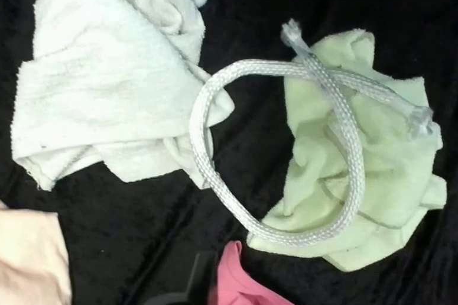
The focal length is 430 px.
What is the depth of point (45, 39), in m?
0.366
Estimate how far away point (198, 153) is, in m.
0.405
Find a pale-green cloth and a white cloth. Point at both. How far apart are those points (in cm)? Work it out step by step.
Pale-green cloth: pixel (405, 192), depth ~ 38.0 cm
White cloth: pixel (110, 80), depth ~ 37.5 cm
Gap across the image ~ 27.4 cm
Depth gap = 38.0 - 37.5 = 0.5 cm
Total distance = sqrt(gap across the image**2 + depth gap**2) = sqrt(27.4**2 + 0.5**2) = 27.4 cm
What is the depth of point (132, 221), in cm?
46.2
